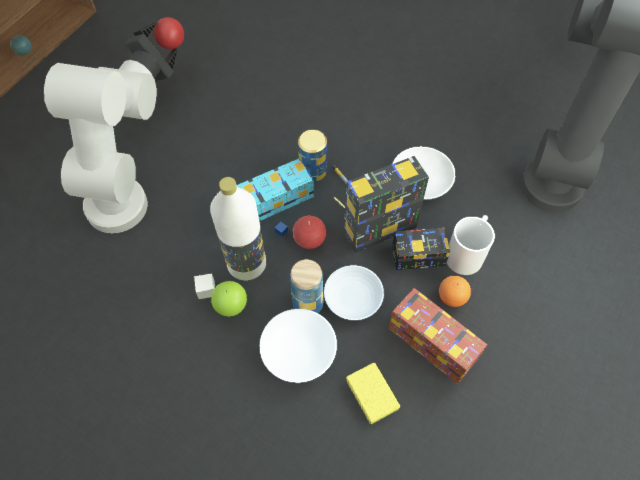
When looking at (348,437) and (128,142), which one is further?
(128,142)

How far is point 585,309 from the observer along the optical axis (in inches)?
52.40

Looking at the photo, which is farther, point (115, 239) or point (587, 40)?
point (115, 239)

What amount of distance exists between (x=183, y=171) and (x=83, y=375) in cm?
53.1

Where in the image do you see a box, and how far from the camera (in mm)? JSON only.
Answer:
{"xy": [384, 203], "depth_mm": 1266}

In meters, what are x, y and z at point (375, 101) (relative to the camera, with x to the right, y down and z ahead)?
(0.145, -0.362, 1.622)

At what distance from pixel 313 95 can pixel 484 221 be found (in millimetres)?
594

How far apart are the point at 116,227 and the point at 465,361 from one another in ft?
2.68

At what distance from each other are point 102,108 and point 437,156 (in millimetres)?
767

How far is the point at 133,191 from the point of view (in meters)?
1.45

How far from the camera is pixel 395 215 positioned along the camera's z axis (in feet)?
4.37

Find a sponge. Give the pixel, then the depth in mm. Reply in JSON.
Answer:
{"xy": [372, 393], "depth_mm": 1220}

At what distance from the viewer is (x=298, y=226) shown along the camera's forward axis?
1.36 metres

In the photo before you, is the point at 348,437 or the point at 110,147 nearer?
the point at 348,437

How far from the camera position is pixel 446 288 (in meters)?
1.30

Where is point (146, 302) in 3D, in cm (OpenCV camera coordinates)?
(-37.7, 13.6, 134.7)

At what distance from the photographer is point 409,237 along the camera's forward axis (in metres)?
1.35

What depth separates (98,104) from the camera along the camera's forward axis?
1185mm

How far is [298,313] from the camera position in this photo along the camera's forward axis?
1293 mm
